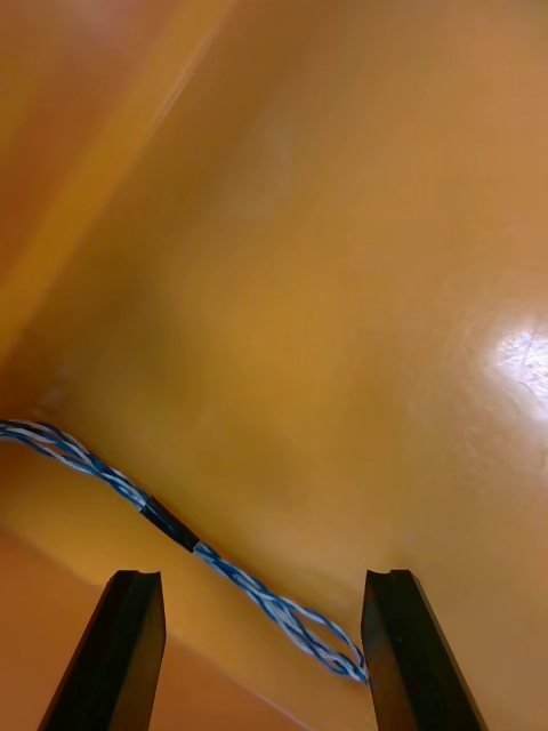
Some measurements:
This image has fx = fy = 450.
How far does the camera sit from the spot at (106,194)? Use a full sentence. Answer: The spot at (106,194) lies at roughly 11.5cm from the camera.
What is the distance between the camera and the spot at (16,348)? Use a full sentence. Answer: The spot at (16,348) sits 12.7cm from the camera.
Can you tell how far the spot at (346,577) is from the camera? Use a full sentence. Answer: The distance from the camera to the spot at (346,577) is 14.0cm.
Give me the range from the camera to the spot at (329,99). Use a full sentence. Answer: The spot at (329,99) has a depth from the camera of 10.9cm.
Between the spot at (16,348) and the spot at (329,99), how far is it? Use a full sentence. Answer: From the spot at (329,99) to the spot at (16,348) it is 10.6cm.
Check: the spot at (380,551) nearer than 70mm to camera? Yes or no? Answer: No
